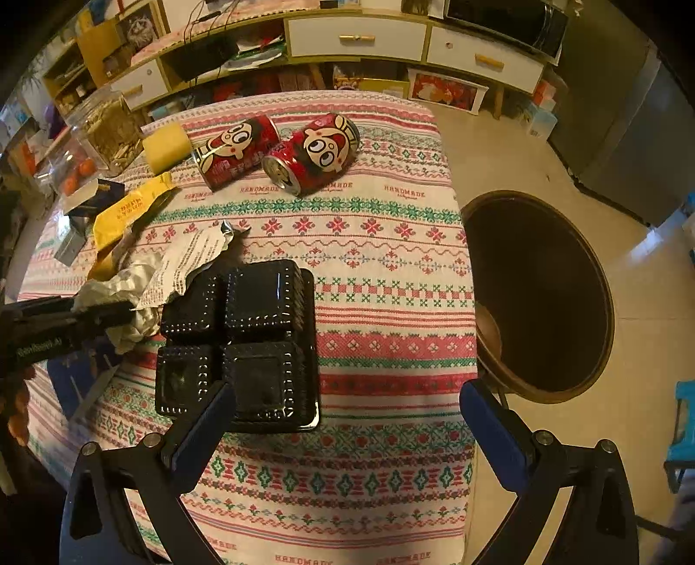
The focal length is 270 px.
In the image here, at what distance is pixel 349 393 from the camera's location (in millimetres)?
167

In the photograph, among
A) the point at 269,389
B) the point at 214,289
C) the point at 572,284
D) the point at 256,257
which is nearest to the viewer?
the point at 269,389

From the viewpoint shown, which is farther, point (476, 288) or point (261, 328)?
point (476, 288)

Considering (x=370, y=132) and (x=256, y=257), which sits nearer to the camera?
(x=256, y=257)

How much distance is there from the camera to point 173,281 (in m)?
0.151

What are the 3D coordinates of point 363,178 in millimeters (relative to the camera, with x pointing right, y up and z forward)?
(13, 120, 232)

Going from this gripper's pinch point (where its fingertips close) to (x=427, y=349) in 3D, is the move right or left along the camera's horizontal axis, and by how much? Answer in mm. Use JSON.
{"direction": "right", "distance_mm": 54}

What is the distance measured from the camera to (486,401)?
0.283 feet

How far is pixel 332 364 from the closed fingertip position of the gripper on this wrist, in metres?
0.047

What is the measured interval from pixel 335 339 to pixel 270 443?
0.274 feet

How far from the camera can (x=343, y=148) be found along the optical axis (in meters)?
0.211

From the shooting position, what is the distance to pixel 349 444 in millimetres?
154

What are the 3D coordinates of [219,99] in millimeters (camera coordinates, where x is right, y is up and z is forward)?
(-510, 810, 726)

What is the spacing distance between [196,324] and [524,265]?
43.9cm

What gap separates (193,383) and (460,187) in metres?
0.754

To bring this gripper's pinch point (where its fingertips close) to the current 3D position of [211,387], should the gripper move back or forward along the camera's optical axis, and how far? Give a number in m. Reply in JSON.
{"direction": "back", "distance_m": 0.035}

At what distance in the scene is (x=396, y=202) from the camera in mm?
226

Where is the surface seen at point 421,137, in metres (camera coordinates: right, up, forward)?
(0.089, 0.204, 0.271)

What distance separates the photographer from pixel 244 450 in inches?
5.89

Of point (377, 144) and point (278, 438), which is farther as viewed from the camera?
point (377, 144)

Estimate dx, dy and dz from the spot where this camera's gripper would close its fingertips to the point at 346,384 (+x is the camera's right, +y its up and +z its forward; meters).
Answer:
(-0.003, -0.015, 0.040)

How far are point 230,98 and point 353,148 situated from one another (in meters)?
0.928

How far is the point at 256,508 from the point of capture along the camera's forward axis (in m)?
0.134

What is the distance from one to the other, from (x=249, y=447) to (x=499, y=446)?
0.149 metres

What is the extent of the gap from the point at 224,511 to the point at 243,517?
0.049 ft

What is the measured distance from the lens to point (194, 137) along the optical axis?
0.274m

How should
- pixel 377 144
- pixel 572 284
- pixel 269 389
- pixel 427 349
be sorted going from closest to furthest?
pixel 269 389
pixel 427 349
pixel 377 144
pixel 572 284
